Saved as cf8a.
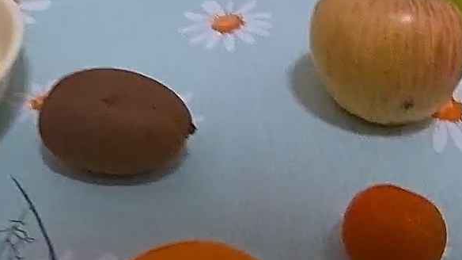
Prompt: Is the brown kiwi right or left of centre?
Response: left

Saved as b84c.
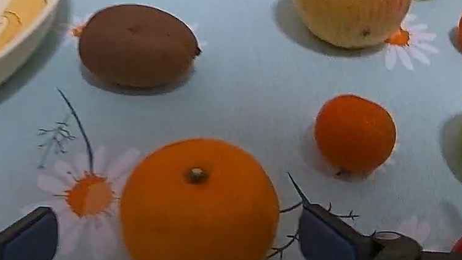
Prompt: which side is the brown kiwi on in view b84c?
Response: left

